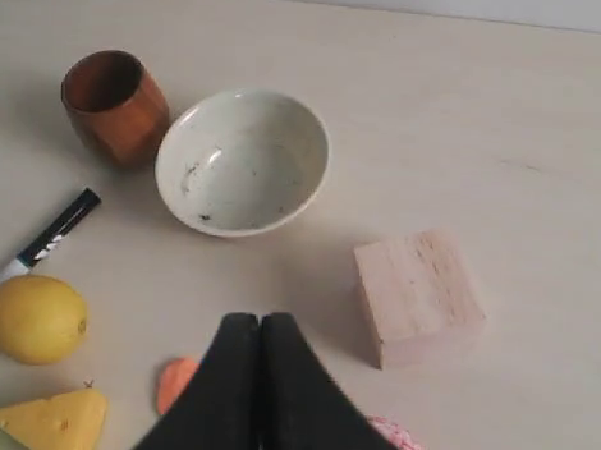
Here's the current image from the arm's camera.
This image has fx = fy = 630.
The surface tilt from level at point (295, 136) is 58°.
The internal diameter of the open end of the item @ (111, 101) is 6 centimeters.
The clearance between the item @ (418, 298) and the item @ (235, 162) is 5 centimeters.
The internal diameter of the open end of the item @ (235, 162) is 12 centimeters.
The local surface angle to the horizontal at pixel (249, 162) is 9°.
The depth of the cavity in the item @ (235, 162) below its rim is 4 centimeters.
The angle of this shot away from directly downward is 29°.
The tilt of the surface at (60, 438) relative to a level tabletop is 7°.
